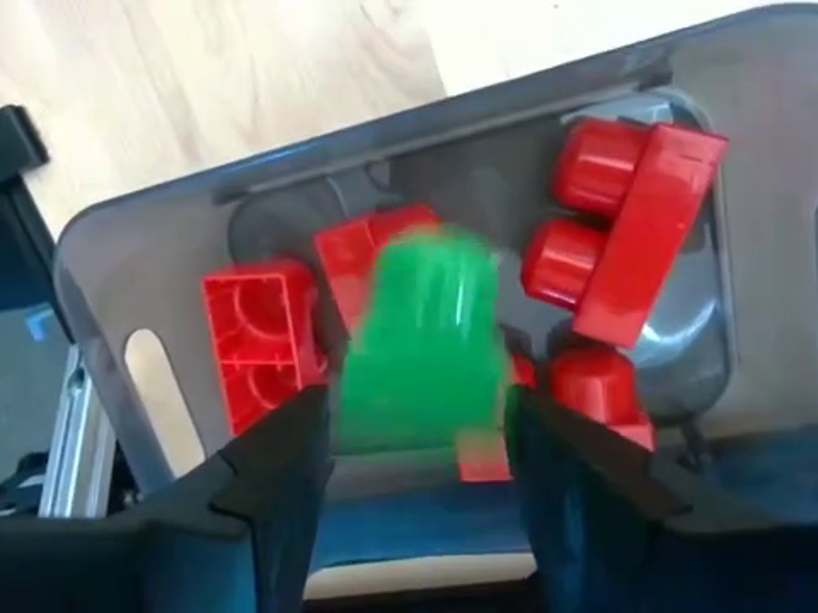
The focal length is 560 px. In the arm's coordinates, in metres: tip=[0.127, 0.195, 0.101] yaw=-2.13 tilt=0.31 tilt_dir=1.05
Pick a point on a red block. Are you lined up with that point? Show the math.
Red block: at (256, 295)
Going straight down, the gripper lands at: (485, 257)
Gap right in the image ≈ -0.077 m
Gap up in the image ≈ -0.012 m
Image right, in the arm's axes = (cos(yaw), sin(yaw)) = (cos(-2.13), sin(-2.13)) = (-0.531, -0.848)
Image up, in the arm's axes = (-sin(yaw), cos(yaw)) = (0.848, -0.531)
Move = gap right · image right + gap up · image up = -0.077 · (-0.531, -0.848) + (-0.012) · (0.848, -0.531) = (0.031, 0.072) m
New position = tip + move = (0.127, 0.195) + (0.031, 0.072) = (0.158, 0.267) m
Distance to move = √(0.031² + 0.072²) = 0.078 m
Lined up (within 0.02 m)? 0.078 ≥ 0.02, so no
